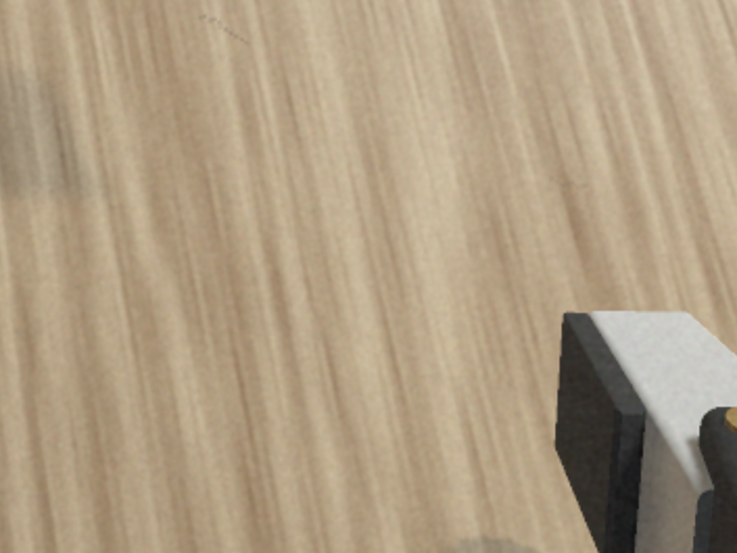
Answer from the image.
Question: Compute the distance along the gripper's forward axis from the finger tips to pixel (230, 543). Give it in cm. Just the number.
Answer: 3.7

